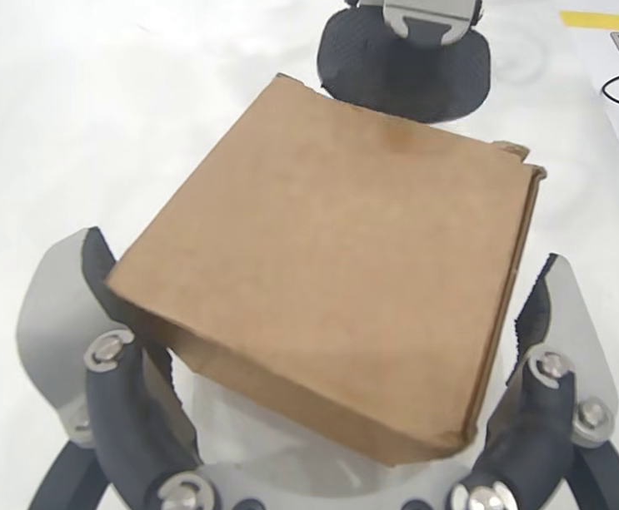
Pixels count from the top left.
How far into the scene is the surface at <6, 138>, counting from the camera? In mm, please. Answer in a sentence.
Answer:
Relative to the camera, the surface at <6, 138> sits at a depth of 225 mm.
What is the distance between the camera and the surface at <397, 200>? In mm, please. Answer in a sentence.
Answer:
The surface at <397, 200> lies at roughly 103 mm from the camera.
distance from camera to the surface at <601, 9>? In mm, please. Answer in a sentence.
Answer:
The camera's distance to the surface at <601, 9> comes out to 1275 mm.
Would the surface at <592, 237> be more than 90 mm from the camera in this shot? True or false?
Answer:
true
